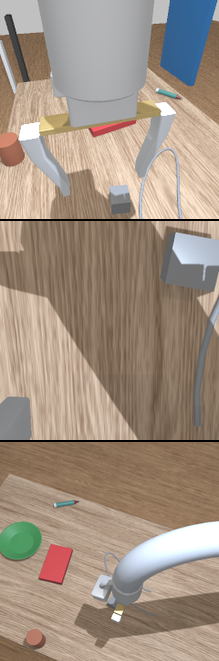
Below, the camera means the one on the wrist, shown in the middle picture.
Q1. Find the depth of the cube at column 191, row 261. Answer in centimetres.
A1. 19.2

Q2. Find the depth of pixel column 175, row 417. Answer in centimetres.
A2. 26.1

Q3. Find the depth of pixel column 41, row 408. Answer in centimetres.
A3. 26.5

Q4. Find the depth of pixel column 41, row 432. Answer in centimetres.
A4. 27.2

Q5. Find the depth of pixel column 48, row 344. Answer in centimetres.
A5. 24.9

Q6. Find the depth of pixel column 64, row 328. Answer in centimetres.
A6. 24.4

